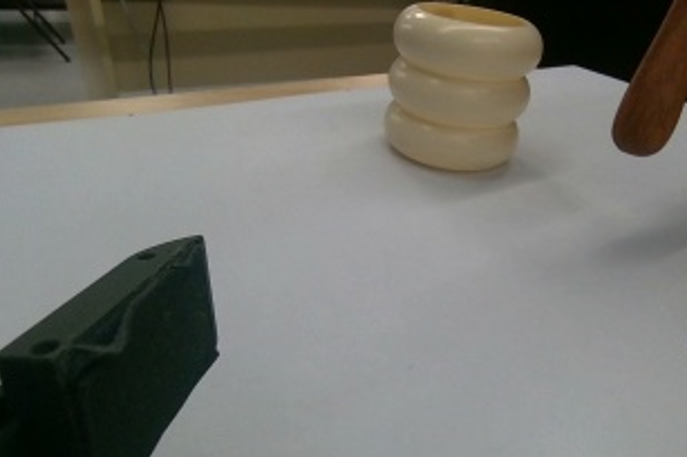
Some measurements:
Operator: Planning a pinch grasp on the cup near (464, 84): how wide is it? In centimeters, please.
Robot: 10.0 cm.
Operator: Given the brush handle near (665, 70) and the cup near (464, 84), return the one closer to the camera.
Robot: The brush handle.
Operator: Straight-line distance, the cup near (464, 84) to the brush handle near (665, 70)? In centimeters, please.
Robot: 12.0 cm.
